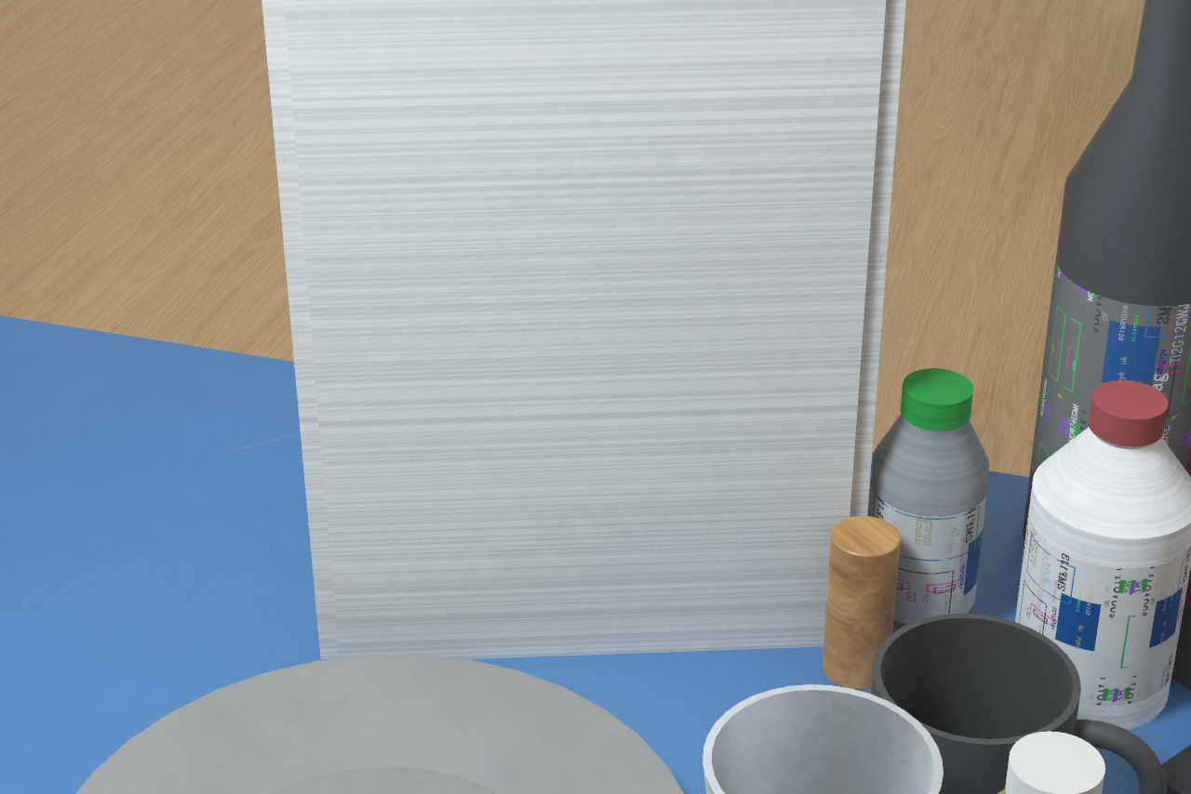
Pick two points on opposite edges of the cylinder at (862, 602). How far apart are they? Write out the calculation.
Physical size ≈ 2.9 cm
Endpoints: (826, 600), (895, 604)
Apparent size = √((895 − 826)² + (604 − 600)²) = 69 px
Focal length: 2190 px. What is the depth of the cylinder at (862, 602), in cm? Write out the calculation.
Depth = focal length × physical size ÷ apparent size = 2190 × 2.9 ÷ 69 = 92.0 cm
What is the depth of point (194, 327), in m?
2.440
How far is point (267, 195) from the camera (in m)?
2.718
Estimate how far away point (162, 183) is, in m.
2.748
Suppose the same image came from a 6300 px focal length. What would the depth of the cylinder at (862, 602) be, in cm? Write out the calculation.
Depth = focal length × physical size ÷ apparent size = 6300 × 2.9 ÷ 69 = 264.8 cm
